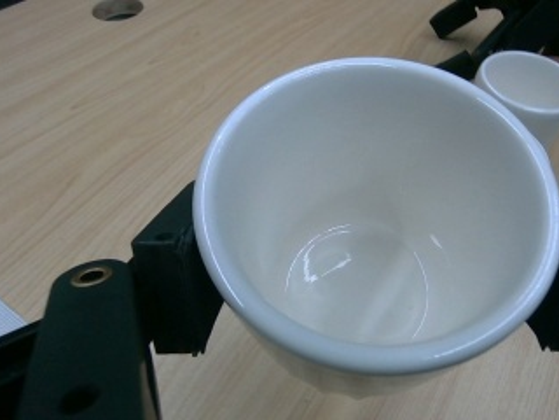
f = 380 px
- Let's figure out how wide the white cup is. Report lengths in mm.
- about 78 mm
